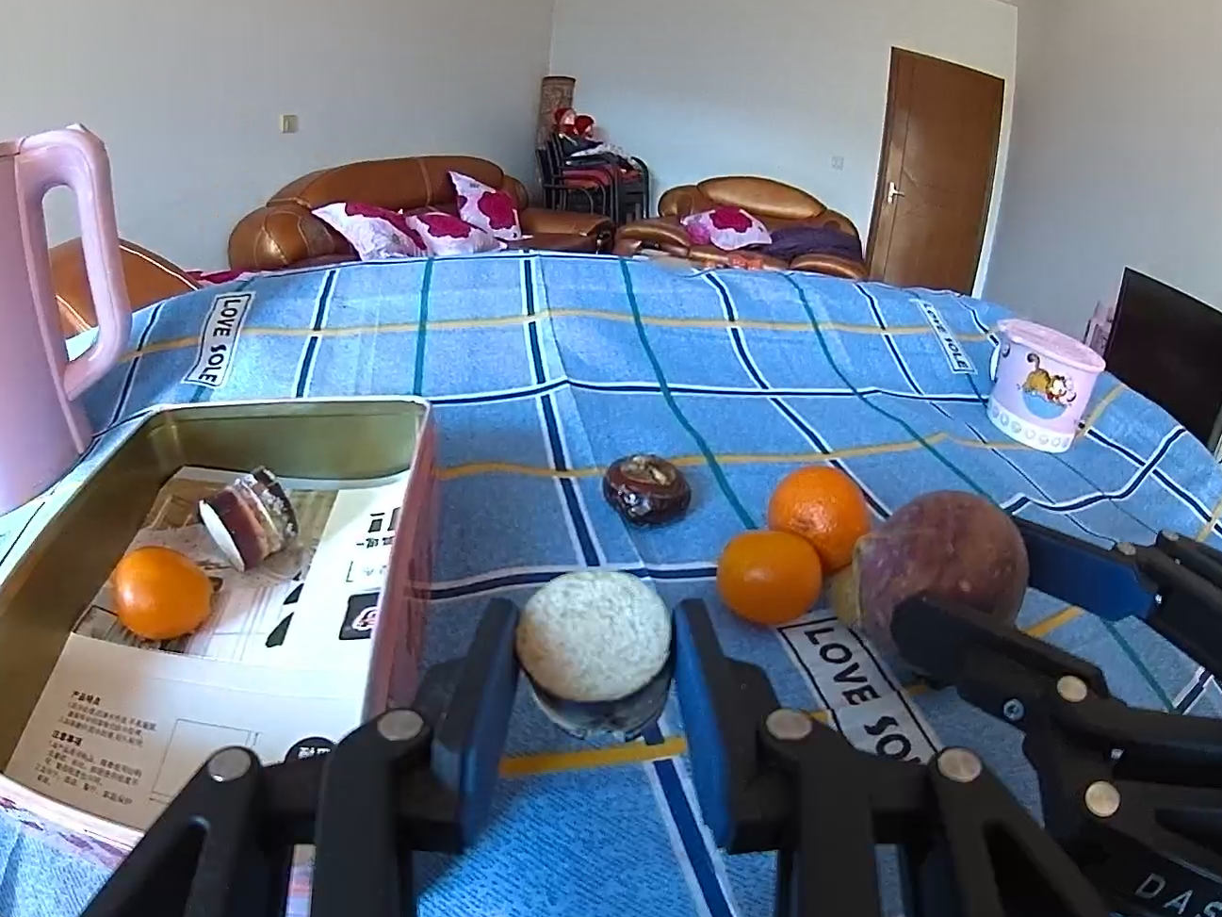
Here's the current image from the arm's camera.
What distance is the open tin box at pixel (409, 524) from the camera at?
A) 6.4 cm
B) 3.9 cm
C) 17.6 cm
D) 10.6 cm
C
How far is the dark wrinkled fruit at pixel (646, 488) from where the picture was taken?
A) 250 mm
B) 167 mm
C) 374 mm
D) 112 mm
A
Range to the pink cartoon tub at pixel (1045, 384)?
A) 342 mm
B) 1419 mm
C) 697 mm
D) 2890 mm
A
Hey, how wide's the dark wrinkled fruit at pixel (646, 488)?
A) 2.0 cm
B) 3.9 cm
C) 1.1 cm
B
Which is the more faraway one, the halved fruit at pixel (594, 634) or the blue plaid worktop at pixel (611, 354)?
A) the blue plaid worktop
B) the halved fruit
A
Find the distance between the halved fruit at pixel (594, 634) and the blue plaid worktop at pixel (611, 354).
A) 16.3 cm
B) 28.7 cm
B
